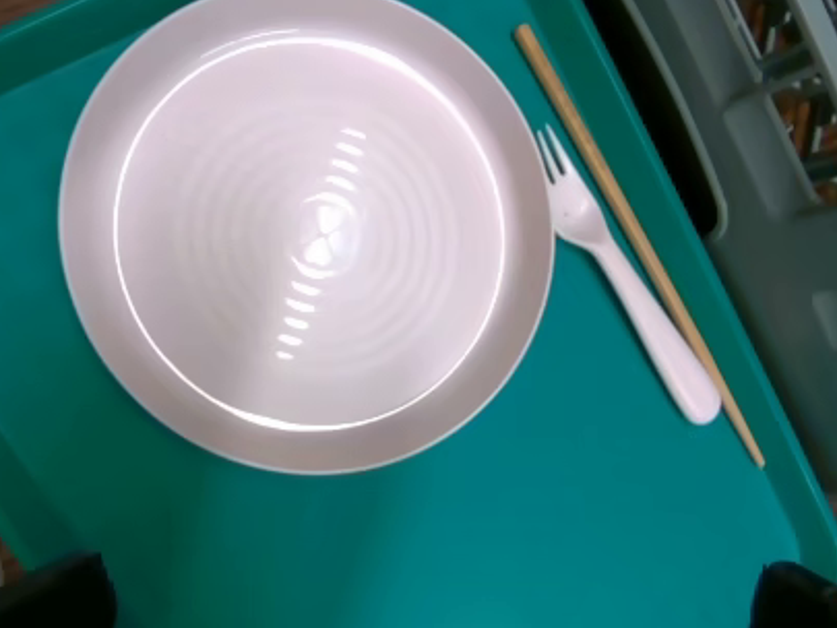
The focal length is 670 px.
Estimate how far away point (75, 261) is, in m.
0.23
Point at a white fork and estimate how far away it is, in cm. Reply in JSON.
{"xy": [577, 211], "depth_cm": 29.7}
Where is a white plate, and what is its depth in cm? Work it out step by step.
Pixel: (304, 226)
Edge pixels: (65, 267), (544, 188)
Span in the image = sqrt((544 - 65)^2 + (267 - 188)^2) = 485 px
True span ≈ 18.4 cm
Distance = focal length * true span / span in the image = 670 * 18.4 / 485 = 25.4 cm
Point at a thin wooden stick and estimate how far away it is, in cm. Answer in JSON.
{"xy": [525, 38], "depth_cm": 28.9}
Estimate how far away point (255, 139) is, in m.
0.26
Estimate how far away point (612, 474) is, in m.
0.31
